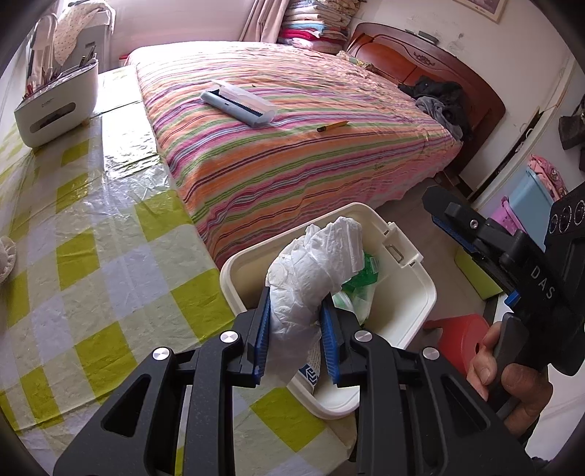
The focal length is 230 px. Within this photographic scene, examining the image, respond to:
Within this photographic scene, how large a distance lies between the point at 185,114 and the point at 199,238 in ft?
0.889

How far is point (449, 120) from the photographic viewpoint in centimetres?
104.1

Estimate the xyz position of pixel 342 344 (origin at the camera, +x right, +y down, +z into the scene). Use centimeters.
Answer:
(1.8, 3.7, 7.4)

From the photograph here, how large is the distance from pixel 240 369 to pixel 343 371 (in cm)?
3.3

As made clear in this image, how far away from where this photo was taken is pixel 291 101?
442 mm

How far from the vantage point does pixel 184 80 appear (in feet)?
1.413

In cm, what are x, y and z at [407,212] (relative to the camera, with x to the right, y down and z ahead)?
(66.5, -16.1, 118.9)

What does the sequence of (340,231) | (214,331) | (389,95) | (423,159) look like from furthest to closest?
(389,95), (423,159), (214,331), (340,231)

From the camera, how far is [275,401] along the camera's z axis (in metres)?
0.141

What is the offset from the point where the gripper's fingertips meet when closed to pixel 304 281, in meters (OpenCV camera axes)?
(0.005, -0.015, -0.026)

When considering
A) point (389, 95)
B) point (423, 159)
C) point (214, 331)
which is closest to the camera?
point (214, 331)

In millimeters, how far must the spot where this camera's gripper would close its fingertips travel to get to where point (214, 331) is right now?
79

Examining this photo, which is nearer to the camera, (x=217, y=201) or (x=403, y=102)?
(x=217, y=201)

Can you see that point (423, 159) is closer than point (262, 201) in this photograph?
No

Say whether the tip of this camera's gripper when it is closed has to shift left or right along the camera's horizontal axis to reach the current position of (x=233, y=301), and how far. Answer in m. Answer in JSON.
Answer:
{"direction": "left", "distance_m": 0.049}

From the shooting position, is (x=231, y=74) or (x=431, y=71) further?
(x=431, y=71)

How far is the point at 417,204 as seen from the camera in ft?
4.194

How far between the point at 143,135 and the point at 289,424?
0.413 m

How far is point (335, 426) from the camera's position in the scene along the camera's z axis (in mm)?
141

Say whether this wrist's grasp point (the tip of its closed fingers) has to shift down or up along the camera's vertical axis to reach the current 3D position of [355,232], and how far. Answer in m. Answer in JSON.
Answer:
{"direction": "up", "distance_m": 0.039}

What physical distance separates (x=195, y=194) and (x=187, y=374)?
244 mm

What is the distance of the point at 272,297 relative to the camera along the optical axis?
10.7 cm

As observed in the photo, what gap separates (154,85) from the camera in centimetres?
39.9

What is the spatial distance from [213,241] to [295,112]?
0.301 meters

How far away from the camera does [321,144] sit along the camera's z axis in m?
0.381

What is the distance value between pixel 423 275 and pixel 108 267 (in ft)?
1.171

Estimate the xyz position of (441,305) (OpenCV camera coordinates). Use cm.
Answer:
(72.0, 31.7, 89.5)
